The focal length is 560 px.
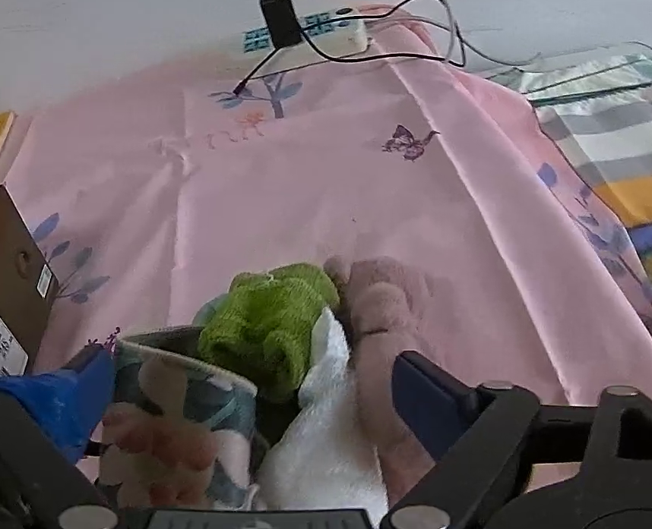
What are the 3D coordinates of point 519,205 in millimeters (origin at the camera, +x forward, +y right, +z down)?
(430, 154, -44)

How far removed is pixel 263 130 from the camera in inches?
22.30

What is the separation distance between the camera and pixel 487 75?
0.79 metres

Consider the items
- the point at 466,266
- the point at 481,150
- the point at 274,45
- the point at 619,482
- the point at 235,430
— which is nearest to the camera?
the point at 619,482

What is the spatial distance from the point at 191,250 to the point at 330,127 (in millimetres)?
195

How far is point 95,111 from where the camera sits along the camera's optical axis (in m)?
0.67

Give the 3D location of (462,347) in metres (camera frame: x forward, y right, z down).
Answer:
(0.351, 0.087, 0.053)

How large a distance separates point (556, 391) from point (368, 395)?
5.51 inches

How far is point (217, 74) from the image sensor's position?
0.68 m

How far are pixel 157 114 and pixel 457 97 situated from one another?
34.6cm

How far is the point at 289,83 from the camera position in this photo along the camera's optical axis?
2.080 feet

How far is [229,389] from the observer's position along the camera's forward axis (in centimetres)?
22.1

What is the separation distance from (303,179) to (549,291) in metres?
0.24

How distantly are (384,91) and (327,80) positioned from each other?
0.248 feet

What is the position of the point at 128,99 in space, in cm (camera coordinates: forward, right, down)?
(68.3, -25.5, -21.5)

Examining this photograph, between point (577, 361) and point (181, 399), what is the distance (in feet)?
0.79

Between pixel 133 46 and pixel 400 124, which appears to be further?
pixel 133 46

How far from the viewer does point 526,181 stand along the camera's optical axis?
45.0 centimetres

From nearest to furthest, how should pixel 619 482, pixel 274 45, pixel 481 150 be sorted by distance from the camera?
pixel 619 482 → pixel 481 150 → pixel 274 45

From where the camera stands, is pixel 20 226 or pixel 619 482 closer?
pixel 619 482

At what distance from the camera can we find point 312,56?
64.9 centimetres

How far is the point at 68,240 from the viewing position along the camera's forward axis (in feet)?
1.64

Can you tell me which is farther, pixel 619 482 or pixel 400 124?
pixel 400 124
